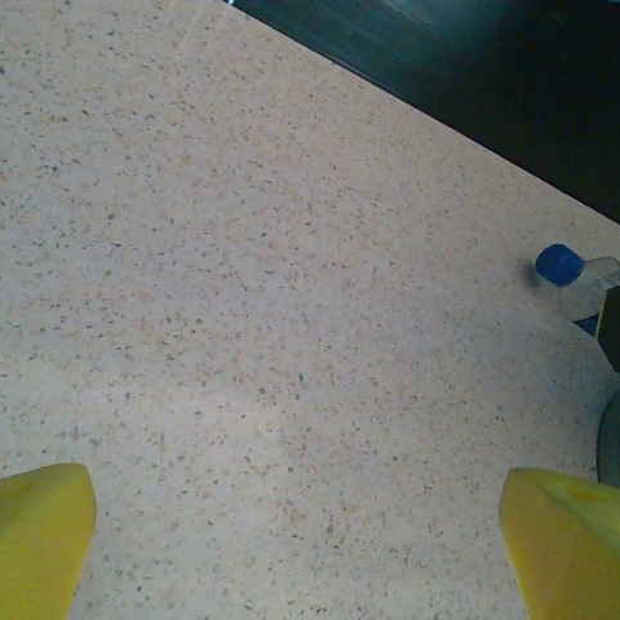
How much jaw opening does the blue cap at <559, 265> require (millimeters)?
35

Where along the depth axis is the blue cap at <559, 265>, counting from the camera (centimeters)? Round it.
41

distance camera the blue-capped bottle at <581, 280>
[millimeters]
415

